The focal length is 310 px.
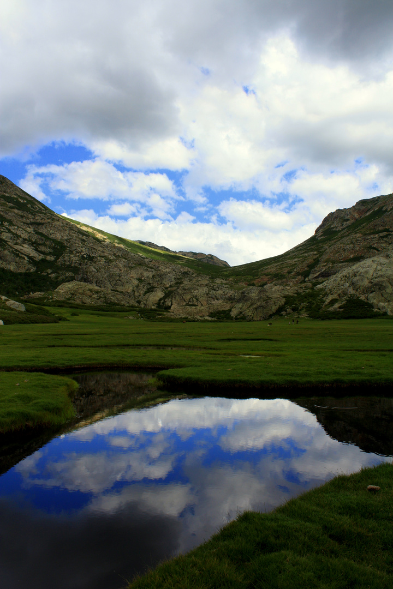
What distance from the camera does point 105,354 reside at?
46.6 metres

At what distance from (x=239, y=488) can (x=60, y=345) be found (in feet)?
170

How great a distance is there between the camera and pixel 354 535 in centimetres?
888

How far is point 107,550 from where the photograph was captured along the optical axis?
9781mm

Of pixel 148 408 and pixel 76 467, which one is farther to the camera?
pixel 148 408

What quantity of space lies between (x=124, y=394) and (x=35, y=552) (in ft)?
64.6

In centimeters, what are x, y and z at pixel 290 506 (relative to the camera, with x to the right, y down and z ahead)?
(325, 739, 1078)

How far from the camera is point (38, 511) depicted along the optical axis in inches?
464

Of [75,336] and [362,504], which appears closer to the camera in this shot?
[362,504]

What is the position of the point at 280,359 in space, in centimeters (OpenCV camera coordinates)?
(1155, 893, 4247)

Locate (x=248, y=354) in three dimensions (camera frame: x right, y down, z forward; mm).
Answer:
(8384, 9613, 49875)

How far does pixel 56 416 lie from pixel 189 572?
54.0 feet

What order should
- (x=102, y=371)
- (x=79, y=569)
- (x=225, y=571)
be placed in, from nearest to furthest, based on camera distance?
(x=225, y=571) → (x=79, y=569) → (x=102, y=371)

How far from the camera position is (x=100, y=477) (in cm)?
1426

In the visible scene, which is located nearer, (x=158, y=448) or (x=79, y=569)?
(x=79, y=569)

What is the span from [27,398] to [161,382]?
45.6ft

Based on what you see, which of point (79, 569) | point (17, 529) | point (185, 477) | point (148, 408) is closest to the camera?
point (79, 569)

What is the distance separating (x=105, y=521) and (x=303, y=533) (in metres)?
6.85

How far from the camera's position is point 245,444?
18375 mm

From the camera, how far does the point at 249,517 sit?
1009 centimetres

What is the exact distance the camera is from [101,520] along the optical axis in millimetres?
11242

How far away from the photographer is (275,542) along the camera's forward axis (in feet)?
28.0

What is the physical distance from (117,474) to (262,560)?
28.7 feet
